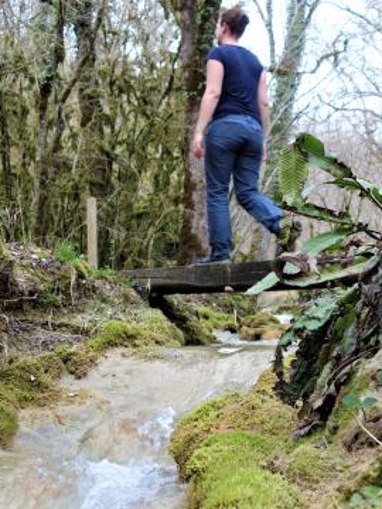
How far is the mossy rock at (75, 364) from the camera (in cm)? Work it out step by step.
Edge pixels: (57, 354), (98, 354)
Physical size ≈ 31.3 cm
Apparent size = 98 - 57 = 41 px
Focal length ≈ 640 px
Depth = focal length × physical size / apparent size = 640 × 31.3 / 41 = 488.6 cm
